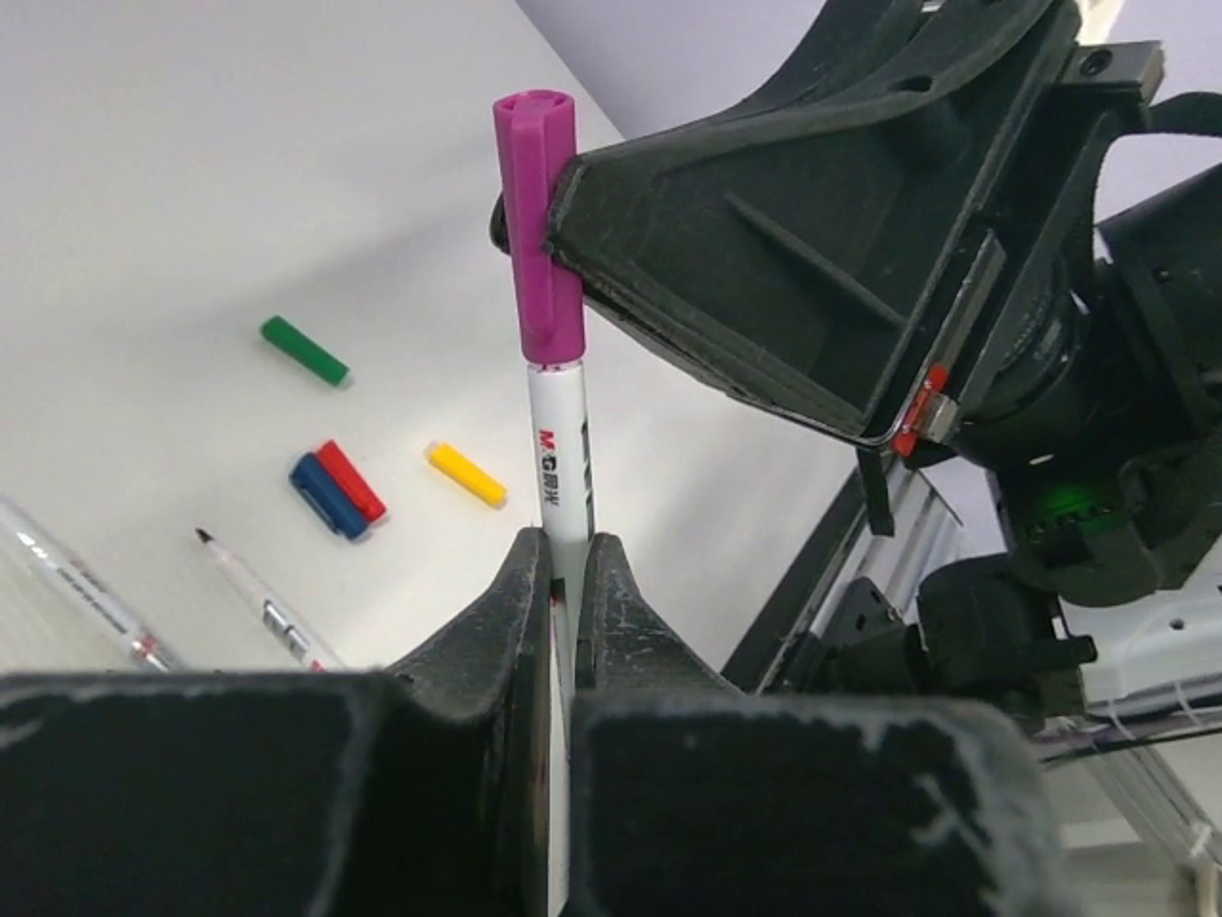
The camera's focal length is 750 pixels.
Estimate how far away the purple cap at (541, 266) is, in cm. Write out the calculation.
True span: about 4.2 cm
Endpoints: (532, 90), (547, 363)
Span in pixels = sqrt((547 - 532)^2 + (363 - 90)^2) = 273 px
Depth = focal length * true span / span in pixels = 750 * 4.2 / 273 = 11.5 cm
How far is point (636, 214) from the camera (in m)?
0.12
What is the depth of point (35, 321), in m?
0.29
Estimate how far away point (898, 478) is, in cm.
66.5
